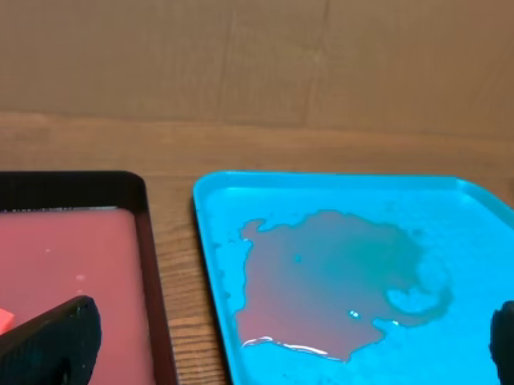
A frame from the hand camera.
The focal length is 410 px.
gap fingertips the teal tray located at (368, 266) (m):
0.31
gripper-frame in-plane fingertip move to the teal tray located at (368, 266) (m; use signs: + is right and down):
(0.07, 0.18)
